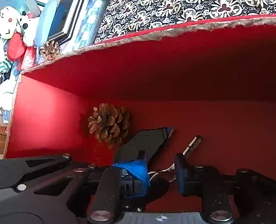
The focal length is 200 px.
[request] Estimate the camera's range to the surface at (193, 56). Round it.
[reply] 11 centimetres.
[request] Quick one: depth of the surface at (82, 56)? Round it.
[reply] 14 centimetres.
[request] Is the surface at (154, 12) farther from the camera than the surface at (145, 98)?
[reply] Yes.
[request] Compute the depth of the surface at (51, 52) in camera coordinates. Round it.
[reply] 46 centimetres.
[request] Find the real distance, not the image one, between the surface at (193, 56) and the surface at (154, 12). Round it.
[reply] 20 centimetres.
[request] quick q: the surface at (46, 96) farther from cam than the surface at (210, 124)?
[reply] Yes.
